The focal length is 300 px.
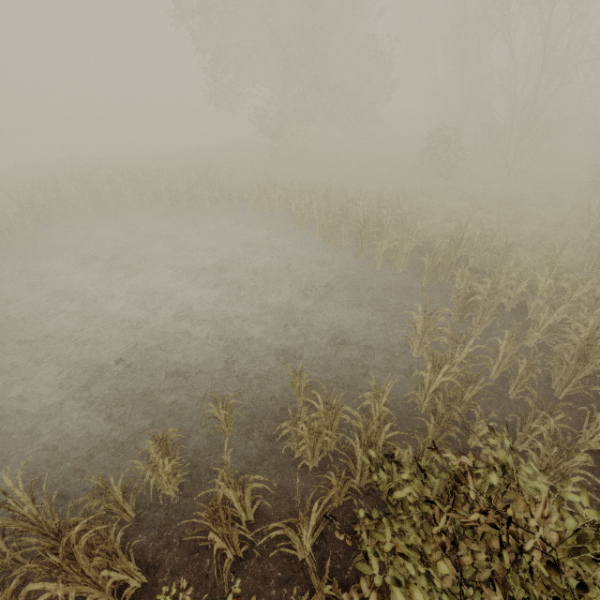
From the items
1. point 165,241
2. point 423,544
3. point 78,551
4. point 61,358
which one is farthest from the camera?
point 165,241

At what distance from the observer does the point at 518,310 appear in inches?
360

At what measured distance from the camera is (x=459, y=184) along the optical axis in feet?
60.7

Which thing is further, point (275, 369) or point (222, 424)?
point (275, 369)

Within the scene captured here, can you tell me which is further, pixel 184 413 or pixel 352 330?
pixel 352 330

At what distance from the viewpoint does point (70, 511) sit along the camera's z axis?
17.3ft

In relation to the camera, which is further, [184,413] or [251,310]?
[251,310]

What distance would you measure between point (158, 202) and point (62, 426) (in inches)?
583

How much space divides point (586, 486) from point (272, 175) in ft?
52.4

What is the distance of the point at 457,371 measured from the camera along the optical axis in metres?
5.62

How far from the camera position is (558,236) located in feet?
39.3

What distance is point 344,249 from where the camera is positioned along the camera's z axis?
41.6ft

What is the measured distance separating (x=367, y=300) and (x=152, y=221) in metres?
12.4

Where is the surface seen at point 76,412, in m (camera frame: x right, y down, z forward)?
(-5.13, 2.57, 6.88)

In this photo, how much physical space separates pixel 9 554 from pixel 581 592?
22.5ft

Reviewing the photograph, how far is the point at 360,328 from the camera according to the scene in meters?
8.80

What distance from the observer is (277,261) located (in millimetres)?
12164

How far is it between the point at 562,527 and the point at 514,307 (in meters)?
8.26

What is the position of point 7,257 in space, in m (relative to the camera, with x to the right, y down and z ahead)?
(-12.82, -1.87, 13.12)

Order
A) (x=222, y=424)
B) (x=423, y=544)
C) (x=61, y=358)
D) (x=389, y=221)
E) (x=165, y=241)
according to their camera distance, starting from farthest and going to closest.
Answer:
(x=165, y=241) > (x=389, y=221) > (x=61, y=358) > (x=222, y=424) > (x=423, y=544)

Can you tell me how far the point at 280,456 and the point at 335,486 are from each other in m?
1.72

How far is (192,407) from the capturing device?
22.5ft
